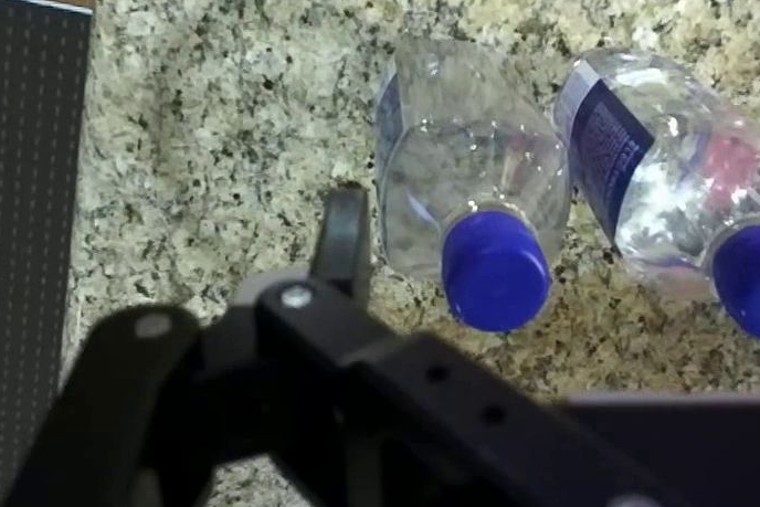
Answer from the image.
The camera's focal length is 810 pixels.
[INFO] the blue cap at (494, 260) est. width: 0.030 m.
